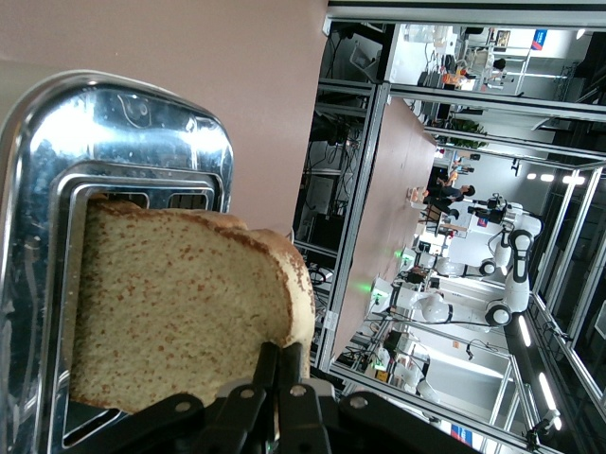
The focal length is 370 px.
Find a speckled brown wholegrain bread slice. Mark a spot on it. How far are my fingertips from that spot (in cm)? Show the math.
Where the fingertips would meet: pixel (281, 361), depth ≈ 16.4 cm
Speckled brown wholegrain bread slice: pixel (180, 303), depth ≈ 16.7 cm
Forward = object depth - fingertip depth = 16.7 - 16.4 = 0.3 cm
Right of the fingertips ≈ -4.6 cm
Down from the fingertips ≈ -2.6 cm
Total distance = √(forward² + right² + down²) = √(0.3² + (-4.6)² + (-2.6)²) = 5.3 cm
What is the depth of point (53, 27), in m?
0.30
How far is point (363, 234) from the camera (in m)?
1.52
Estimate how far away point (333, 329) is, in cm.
152.4
